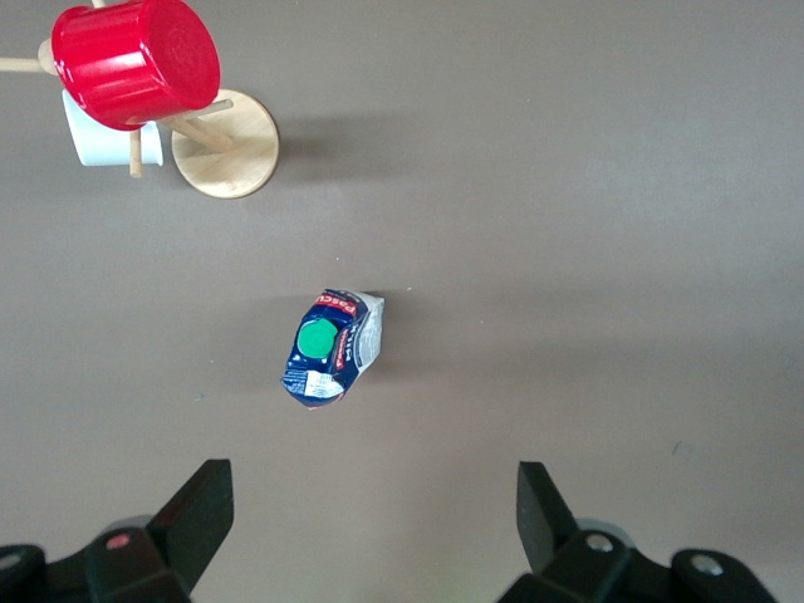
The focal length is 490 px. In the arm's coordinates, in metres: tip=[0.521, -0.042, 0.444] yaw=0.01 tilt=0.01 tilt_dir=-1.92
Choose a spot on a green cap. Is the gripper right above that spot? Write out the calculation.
Green cap: pixel (317, 336)
Where the gripper would land: (400, 319)
Gap right in the picture ≈ -0.069 m
Gap up in the picture ≈ 0.012 m (as if seen from straight overhead; perspective puts the point's pixel below the landing spot)
Picture right, in the arm's axes = (cos(yaw), sin(yaw)) = (cos(0.01), sin(0.01)) = (1.000, 0.010)
Picture up, in the arm's axes = (-sin(yaw), cos(yaw)) = (-0.010, 1.000)
Move = gap right × picture right + gap up × picture up = -0.069 × (1.000, 0.010) + 0.012 × (-0.010, 1.000) = (-0.069, 0.011) m
Goal = tip + move = (0.521, -0.042) + (-0.069, 0.011) = (0.452, -0.031) m
Distance to move = √((-0.069)² + 0.011²) = 0.070 m
Lined up (within 0.02 m)? 0.070 ≥ 0.02, so no
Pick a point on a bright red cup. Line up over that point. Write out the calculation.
Bright red cup: pixel (138, 62)
Where the gripper would land: (400, 319)
Gap right in the picture ≈ -0.144 m
Gap up in the picture ≈ 0.195 m
Picture right, in the arm's axes = (cos(yaw), sin(yaw)) = (cos(0.01), sin(0.01)) = (1.000, 0.010)
Picture up, in the arm's axes = (-sin(yaw), cos(yaw)) = (-0.010, 1.000)
Move = gap right × picture right + gap up × picture up = -0.144 × (1.000, 0.010) + 0.195 × (-0.010, 1.000) = (-0.146, 0.194) m
Goal = tip + move = (0.521, -0.042) + (-0.146, 0.194) = (0.375, 0.152) m
Distance to move = √((-0.146)² + 0.194²) = 0.243 m
Already lined up (within 0.02 m)? 0.243 ≥ 0.02, so no
